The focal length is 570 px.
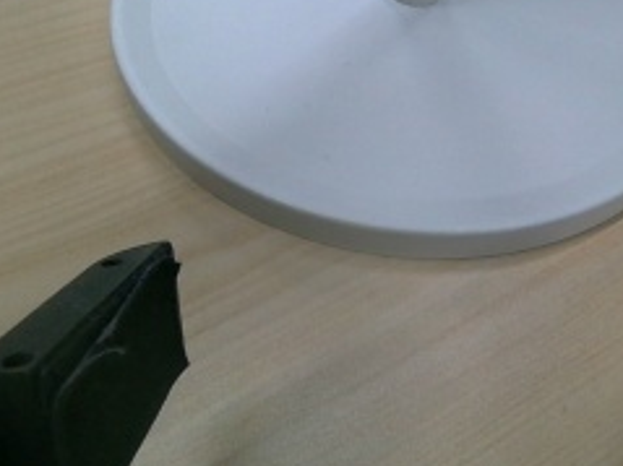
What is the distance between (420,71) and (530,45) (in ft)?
0.134

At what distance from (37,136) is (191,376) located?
0.296 feet

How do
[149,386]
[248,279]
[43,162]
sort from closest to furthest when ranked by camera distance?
1. [149,386]
2. [248,279]
3. [43,162]

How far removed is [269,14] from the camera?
18.8 cm

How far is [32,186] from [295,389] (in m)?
0.094

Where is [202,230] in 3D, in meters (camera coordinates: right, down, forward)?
(-0.029, -0.001, 0.155)

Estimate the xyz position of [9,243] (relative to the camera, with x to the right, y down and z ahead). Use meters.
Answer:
(-0.078, 0.003, 0.153)

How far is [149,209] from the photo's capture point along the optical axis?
15.9 cm

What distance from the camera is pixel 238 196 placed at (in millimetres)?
153

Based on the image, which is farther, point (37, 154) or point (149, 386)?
point (37, 154)

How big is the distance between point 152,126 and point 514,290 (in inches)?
4.33

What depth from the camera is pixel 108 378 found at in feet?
0.240

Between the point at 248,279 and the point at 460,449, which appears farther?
the point at 248,279

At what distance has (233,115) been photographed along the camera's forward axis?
0.163 metres

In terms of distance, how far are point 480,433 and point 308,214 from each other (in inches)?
2.62

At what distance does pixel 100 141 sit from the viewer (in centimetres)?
17.2

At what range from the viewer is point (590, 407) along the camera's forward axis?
127 mm

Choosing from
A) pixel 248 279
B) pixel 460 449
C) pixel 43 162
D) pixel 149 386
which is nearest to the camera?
pixel 149 386

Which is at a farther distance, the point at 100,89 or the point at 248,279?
the point at 100,89

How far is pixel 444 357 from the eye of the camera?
0.134 metres

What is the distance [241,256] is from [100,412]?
0.081 meters

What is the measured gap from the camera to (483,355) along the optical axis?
13.5cm

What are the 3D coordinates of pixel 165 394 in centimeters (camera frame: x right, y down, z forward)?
(-2.2, 2.5, 9.0)
